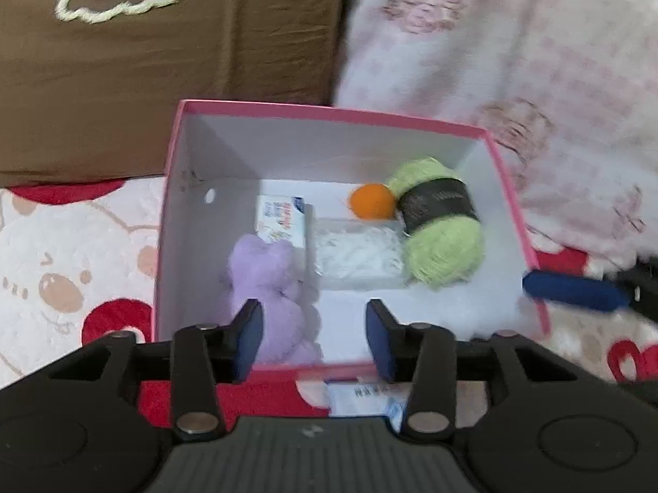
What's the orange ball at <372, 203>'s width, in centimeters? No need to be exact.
5 cm
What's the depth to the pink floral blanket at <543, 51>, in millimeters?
309 mm
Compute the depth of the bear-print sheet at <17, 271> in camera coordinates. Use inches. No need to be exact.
12 in
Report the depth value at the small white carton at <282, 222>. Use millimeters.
359 mm
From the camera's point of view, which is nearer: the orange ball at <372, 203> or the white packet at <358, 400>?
the white packet
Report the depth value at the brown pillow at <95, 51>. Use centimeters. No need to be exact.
28 cm
